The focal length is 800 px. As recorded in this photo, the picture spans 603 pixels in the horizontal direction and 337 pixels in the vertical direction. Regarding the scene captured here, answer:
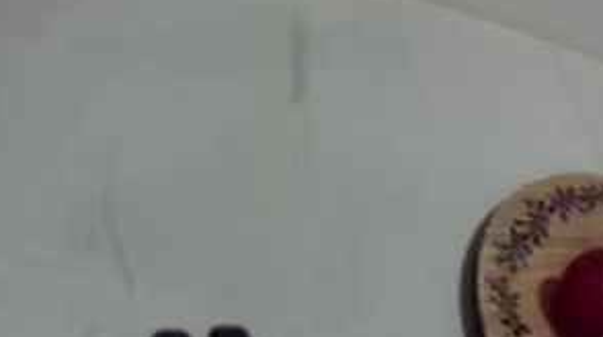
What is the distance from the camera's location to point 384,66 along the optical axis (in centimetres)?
56.5

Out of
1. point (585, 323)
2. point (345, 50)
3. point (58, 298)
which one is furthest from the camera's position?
point (345, 50)

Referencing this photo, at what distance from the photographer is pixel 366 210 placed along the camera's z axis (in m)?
0.441

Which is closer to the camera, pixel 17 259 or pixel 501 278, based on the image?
pixel 17 259

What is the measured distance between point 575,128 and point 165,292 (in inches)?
14.73

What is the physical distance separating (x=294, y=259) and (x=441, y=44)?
288 mm

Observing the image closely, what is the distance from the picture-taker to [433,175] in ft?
1.596

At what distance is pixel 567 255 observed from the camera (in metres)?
0.459

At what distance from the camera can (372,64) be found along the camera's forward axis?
56.4 centimetres

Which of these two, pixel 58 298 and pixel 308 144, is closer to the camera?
pixel 58 298

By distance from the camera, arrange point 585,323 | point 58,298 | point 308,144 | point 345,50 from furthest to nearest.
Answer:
point 345,50 > point 308,144 > point 585,323 > point 58,298

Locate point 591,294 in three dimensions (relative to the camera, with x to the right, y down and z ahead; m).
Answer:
(0.152, 0.063, 0.388)

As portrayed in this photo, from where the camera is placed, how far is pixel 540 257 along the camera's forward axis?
44.6 centimetres

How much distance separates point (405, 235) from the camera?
0.436 metres

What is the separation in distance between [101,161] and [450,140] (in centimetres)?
23.4

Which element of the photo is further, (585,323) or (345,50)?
(345,50)

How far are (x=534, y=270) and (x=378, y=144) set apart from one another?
0.124 m

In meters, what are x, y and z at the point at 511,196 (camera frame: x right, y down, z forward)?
(0.132, 0.016, 0.486)

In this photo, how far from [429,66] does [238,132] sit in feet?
0.639

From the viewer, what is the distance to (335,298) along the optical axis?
1.270 ft

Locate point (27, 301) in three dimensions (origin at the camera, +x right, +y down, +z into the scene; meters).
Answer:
(-0.118, 0.057, 0.327)

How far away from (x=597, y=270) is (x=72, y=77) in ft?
1.027

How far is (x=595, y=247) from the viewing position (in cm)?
44.2
